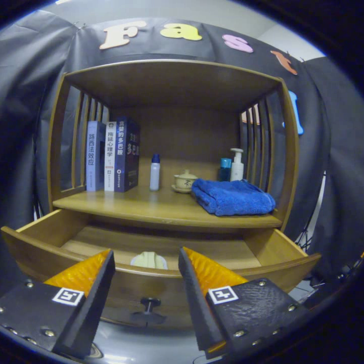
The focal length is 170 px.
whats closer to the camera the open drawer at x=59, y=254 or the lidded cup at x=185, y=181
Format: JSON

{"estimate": "open drawer"}

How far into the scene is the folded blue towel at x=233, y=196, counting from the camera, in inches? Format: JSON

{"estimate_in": 13.2}

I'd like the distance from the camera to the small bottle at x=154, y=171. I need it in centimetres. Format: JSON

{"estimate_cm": 52.7}

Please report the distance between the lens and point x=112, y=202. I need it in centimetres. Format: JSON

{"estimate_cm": 36.0}

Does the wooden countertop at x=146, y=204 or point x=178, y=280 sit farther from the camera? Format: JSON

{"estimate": "wooden countertop at x=146, y=204"}

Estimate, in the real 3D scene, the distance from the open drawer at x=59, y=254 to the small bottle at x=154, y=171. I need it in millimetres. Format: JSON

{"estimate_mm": 413}

